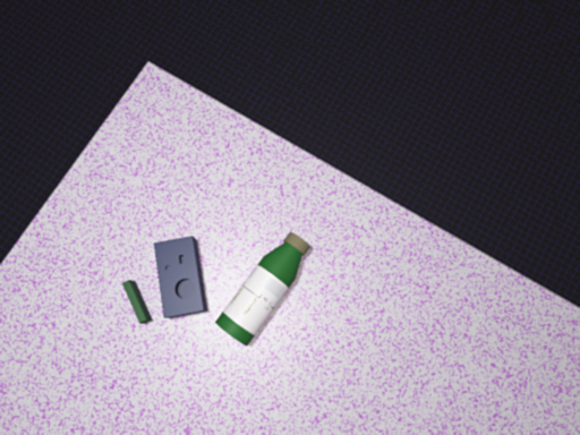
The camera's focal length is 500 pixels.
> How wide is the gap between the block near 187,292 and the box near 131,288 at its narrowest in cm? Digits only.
2
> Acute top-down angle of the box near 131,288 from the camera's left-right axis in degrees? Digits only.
63
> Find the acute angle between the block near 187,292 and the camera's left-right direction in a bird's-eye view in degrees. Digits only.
79
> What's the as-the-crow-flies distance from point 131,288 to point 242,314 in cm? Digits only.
13
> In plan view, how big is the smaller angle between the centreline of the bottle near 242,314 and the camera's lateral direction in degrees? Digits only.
54
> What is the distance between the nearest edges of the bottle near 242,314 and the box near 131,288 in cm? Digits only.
8
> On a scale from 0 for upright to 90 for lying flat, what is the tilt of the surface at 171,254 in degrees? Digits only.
90
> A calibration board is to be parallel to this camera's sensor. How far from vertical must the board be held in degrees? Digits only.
78
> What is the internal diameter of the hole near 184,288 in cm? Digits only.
2
